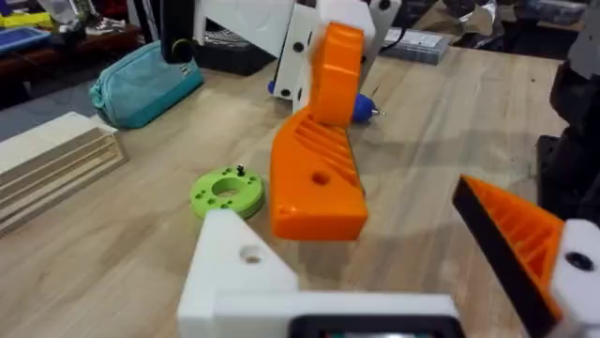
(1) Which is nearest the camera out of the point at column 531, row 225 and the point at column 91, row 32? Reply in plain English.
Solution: I'd say the point at column 531, row 225.
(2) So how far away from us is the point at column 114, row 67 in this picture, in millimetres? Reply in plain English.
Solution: Its depth is about 556 millimetres.
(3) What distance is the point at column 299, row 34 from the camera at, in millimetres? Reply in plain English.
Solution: Estimated at 248 millimetres.
